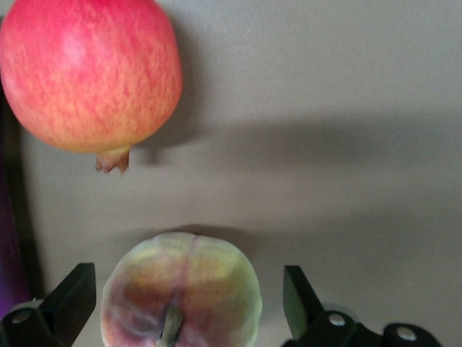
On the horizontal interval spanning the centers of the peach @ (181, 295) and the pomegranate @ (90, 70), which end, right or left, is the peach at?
Right.

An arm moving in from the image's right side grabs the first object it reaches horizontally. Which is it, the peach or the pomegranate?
The peach.

